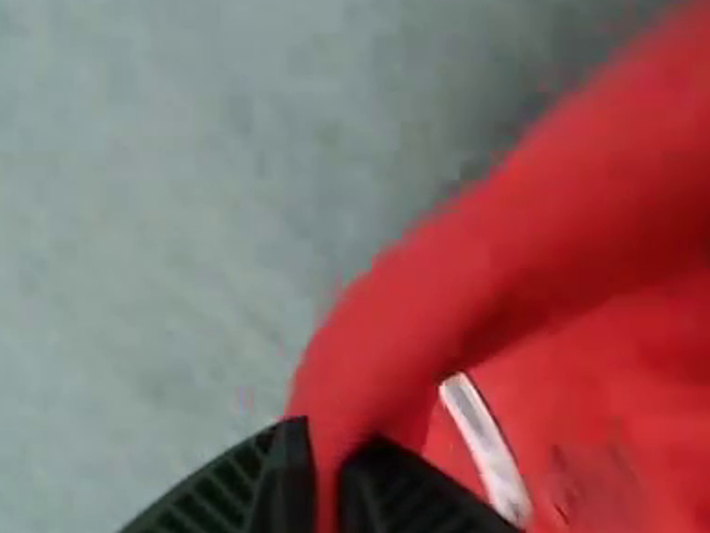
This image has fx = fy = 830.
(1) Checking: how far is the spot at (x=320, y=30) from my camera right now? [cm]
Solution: 27.5 cm
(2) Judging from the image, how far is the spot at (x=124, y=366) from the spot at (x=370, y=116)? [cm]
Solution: 12.5 cm
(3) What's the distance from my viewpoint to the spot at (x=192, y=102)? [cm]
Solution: 29.2 cm
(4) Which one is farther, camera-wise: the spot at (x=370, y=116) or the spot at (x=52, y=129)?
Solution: the spot at (x=52, y=129)
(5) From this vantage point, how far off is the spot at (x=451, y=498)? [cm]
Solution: 10.8 cm
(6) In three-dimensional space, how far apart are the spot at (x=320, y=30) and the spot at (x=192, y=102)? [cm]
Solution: 5.3 cm
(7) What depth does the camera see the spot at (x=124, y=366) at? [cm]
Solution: 29.8 cm
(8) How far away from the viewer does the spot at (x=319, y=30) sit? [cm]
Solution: 27.5 cm
